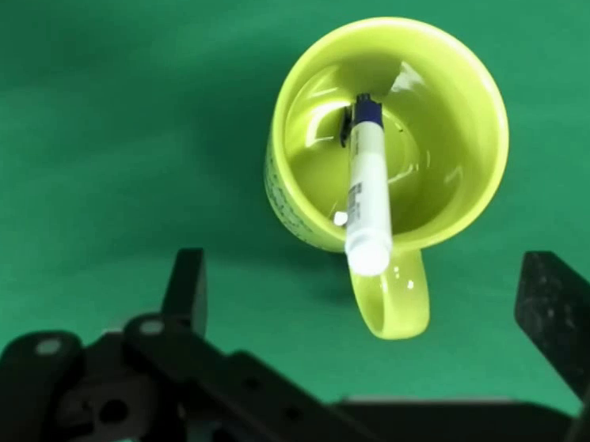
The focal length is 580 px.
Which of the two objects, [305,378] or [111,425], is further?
[305,378]

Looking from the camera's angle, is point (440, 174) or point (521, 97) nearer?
point (440, 174)

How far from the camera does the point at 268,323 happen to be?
294mm

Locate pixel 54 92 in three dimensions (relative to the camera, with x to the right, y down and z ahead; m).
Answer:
(-0.126, -0.067, 0.293)

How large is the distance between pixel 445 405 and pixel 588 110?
0.272 m

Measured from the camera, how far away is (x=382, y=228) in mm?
190

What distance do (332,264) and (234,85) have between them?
10.6 centimetres

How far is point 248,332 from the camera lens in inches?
11.52

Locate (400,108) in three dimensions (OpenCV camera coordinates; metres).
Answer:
(0.050, -0.054, 0.283)

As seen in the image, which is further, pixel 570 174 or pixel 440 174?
pixel 570 174

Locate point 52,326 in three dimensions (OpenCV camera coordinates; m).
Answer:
(-0.121, 0.052, 0.284)

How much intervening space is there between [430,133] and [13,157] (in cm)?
20.8

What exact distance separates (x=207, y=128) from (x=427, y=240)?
0.142m

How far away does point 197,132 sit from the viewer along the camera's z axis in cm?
29.9

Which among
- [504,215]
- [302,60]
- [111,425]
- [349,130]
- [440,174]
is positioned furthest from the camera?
[504,215]

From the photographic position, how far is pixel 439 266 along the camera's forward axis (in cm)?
30.4

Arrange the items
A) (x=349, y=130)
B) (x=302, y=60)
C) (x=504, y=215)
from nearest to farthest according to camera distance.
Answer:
(x=302, y=60), (x=349, y=130), (x=504, y=215)

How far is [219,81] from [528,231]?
0.587ft

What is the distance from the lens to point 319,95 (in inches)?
11.22

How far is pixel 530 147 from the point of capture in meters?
0.315

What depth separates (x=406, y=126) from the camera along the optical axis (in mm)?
293

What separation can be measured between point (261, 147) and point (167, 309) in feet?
0.611

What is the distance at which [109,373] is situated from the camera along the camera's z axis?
0.110m
